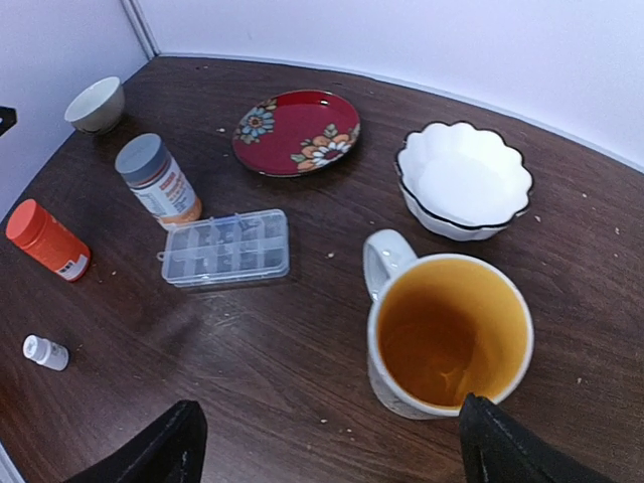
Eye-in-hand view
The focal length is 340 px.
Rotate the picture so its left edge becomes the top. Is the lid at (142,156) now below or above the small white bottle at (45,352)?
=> below
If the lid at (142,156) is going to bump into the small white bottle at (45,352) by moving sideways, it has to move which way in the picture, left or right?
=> left
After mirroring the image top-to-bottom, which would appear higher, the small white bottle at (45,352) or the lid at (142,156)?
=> the small white bottle
